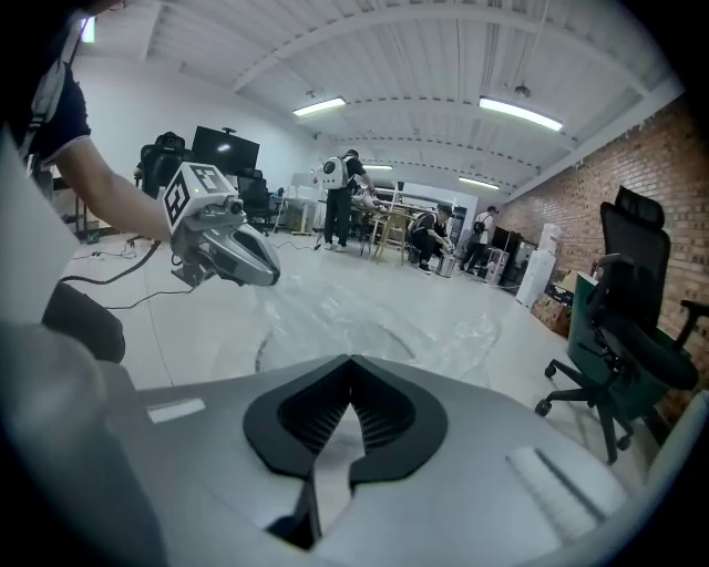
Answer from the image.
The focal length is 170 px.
Measure point (355, 171) to point (441, 318), straight line. In mm, please. Answer: 2007 millimetres
Based on this photo, what's the distance between point (266, 257) and point (273, 175)? In mm, please. Answer: 4356 millimetres
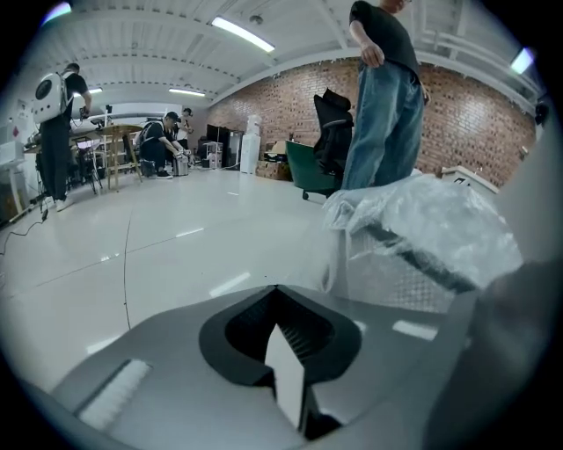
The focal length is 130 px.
Measure point (284, 110) to point (172, 243), straight line. In mm, please. Answer: 2988 millimetres
Based on this photo, what's the distance between point (198, 268) and point (186, 224)? In mm, please. Answer: 313 millimetres
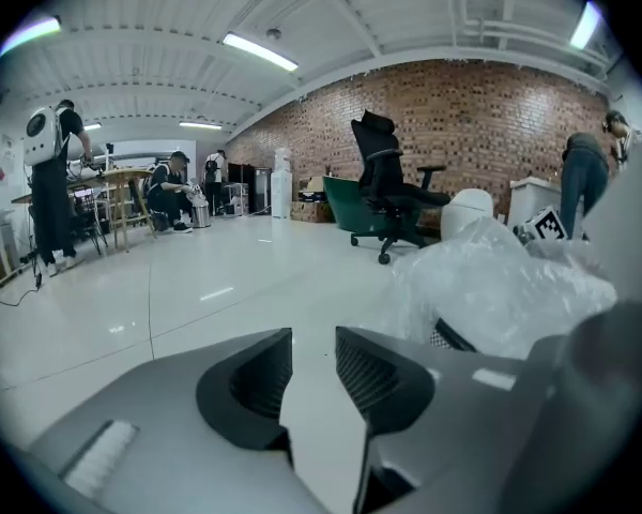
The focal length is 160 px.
Measure point (464, 198) to point (427, 233), straight line. In mm, please. Answer: 660 millimetres
Based on this photo, what's the distance between point (283, 146) and point (364, 302)? In mm, please. Answer: 3516 millimetres
